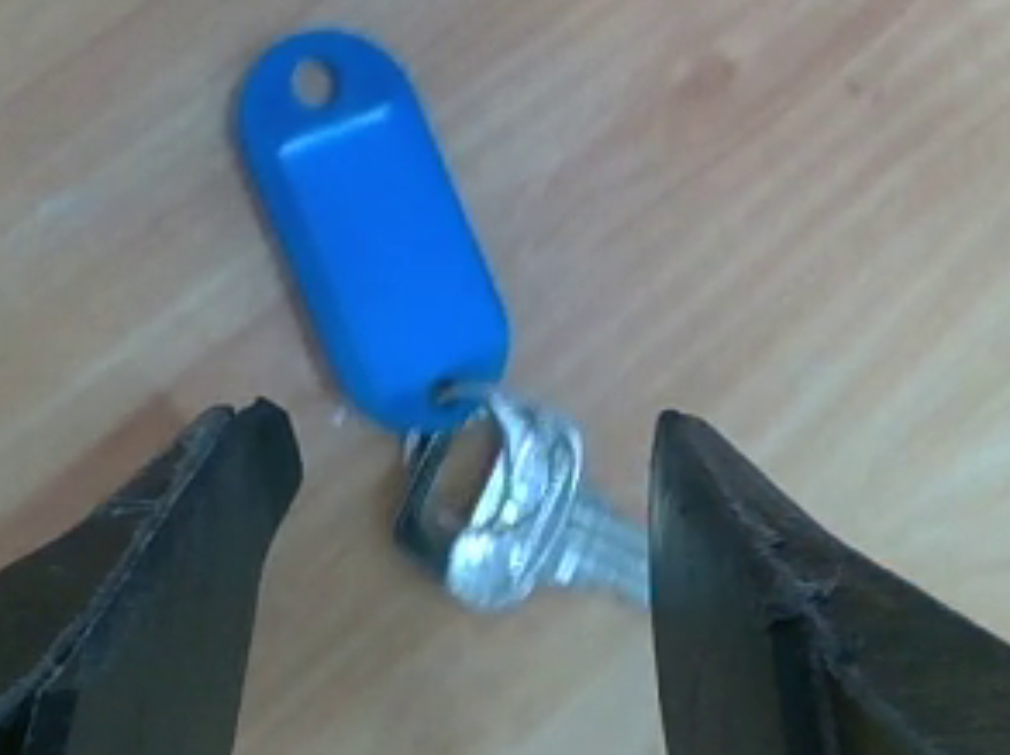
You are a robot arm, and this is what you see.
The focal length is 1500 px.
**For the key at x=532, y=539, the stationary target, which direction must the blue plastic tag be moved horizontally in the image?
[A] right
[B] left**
[A] right

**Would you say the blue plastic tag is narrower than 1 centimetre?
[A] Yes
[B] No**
[B] No

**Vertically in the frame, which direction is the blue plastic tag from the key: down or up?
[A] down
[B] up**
[B] up

